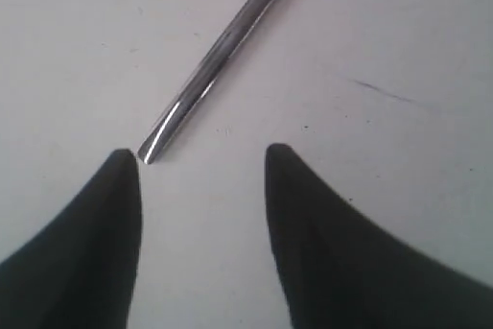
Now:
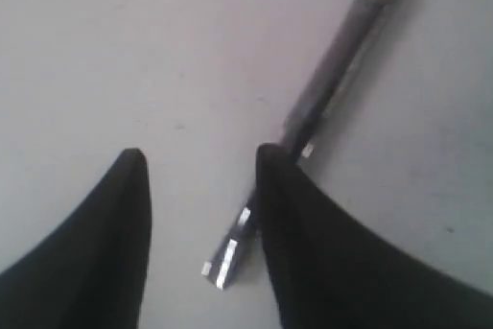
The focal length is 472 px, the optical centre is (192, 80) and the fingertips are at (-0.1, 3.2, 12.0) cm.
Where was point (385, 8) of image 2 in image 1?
out of view
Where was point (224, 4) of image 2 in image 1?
out of view
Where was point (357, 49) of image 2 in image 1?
[264, 7]
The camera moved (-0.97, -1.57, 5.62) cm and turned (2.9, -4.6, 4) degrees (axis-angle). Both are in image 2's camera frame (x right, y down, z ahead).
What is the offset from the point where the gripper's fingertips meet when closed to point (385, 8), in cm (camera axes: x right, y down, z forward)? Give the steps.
Match in image 1: out of view, so can't triangulate
Depth by eye ≈ 15.8 cm
Right of the camera = (x − centre x) × depth / focal length = (385 − 192) × 15.8 / 472 = 6.5 cm
Down from the camera = (y − centre y) × depth / focal length = (8 − 80) × 15.8 / 472 = -2.4 cm
Offset = (right, down, depth) − fingertips = (6.5, -2.4, 15.8) − (-0.1, 3.2, 12.0) = (6.6, -5.6, 3.8) cm
Between the fingers? no
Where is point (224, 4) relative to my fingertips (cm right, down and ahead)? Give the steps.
Match in image 1: out of view, so can't triangulate
Depth by eye ≈ 17.8 cm
Right of the camera = (x − centre x) × depth / focal length = (224 − 192) × 17.8 / 472 = 1.2 cm
Down from the camera = (y − centre y) × depth / focal length = (4 − 80) × 17.8 / 472 = -2.9 cm
Offset = (right, down, depth) − fingertips = (1.2, -2.9, 17.8) − (-0.1, 3.2, 12.0) = (1.3, -6.1, 5.8) cm
Between the fingers? no
